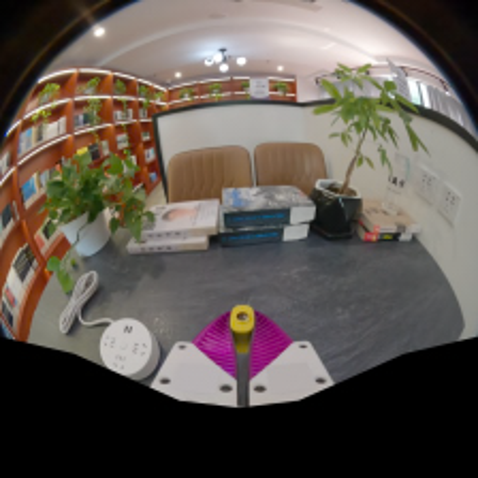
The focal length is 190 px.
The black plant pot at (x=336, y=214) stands 11 cm high.
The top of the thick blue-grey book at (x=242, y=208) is 9 cm above the table.
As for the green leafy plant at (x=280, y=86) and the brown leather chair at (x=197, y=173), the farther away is the green leafy plant.
